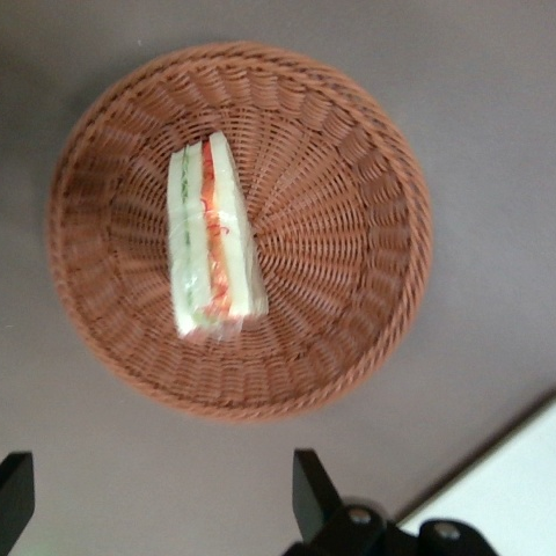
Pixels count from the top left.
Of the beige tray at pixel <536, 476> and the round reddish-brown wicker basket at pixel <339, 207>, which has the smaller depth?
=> The round reddish-brown wicker basket.
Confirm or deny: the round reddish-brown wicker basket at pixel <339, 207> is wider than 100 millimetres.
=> Yes.
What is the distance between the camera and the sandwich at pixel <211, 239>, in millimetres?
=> 297 millimetres.
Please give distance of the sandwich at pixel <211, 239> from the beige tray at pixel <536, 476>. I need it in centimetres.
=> 40.0 centimetres.
